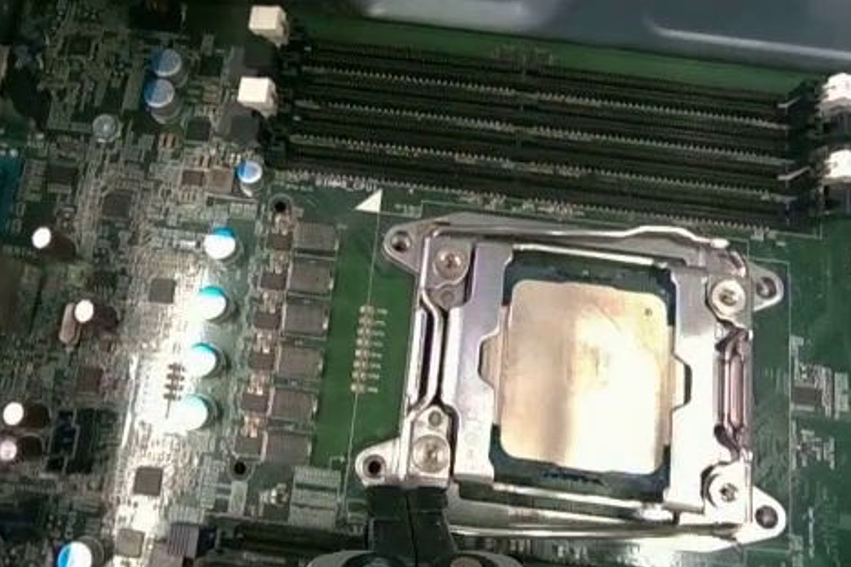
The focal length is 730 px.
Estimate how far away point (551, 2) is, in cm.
18.9
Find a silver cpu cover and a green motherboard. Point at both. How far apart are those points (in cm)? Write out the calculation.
Silver cpu cover: pixel (604, 380), depth ≈ 17.1 cm
Green motherboard: pixel (177, 502), depth ≈ 17.1 cm
Difference across the image ≈ 10.5 cm
Depth difference = 17.1 − 17.1 = 0.0 cm
Total distance = √(difference across the image² + depth difference²) = √(10.5² + 0.0²) = 10.5 cm
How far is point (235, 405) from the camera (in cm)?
17.6
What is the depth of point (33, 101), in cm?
18.9
